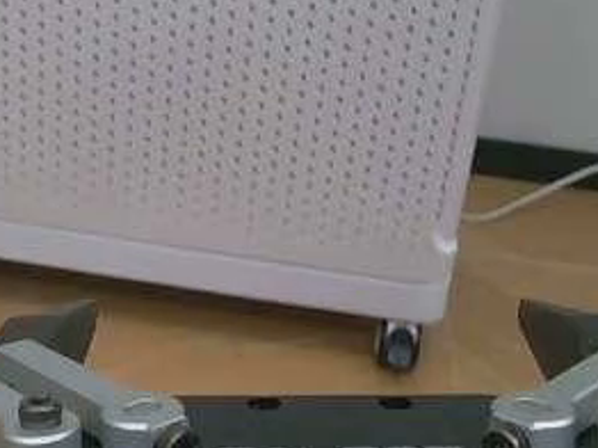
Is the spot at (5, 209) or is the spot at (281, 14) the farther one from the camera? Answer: the spot at (5, 209)
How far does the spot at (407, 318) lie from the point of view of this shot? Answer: approximately 88.2 centimeters
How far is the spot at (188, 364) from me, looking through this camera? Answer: approximately 88.1 centimeters
